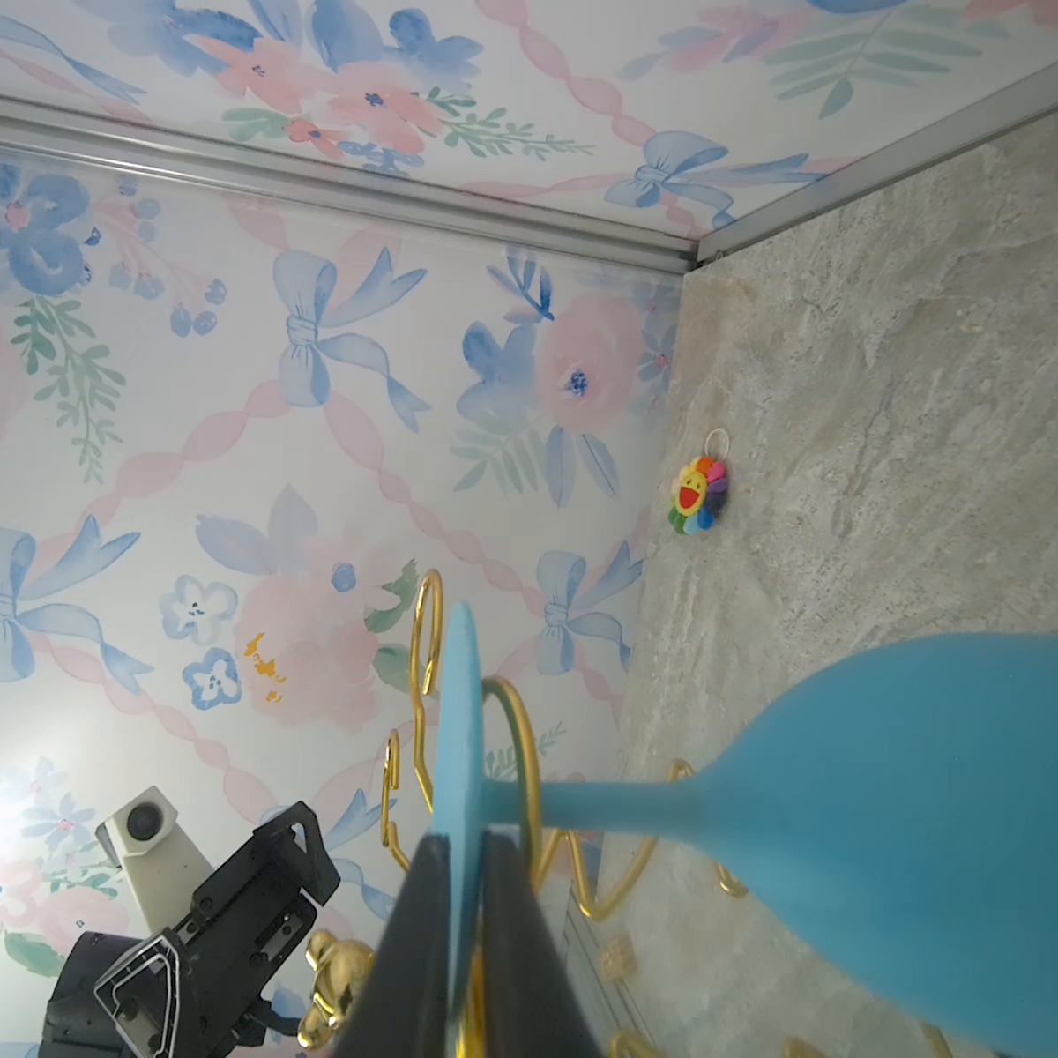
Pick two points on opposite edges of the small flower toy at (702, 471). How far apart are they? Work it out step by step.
True span: about 9.2 cm
Endpoints: (693, 534), (708, 435)
Span in the image = sqrt((708 - 693)^2 + (534 - 435)^2) = 100 px
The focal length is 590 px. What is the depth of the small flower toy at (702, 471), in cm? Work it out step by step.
Depth = focal length * true span / span in the image = 590 * 9.2 / 100 = 54.3 cm
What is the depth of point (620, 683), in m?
0.738
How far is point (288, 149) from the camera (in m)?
0.542
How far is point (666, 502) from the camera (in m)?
0.623
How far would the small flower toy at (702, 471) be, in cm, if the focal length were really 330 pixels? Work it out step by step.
Depth = focal length * true span / span in the image = 330 * 9.2 / 100 = 30.4 cm
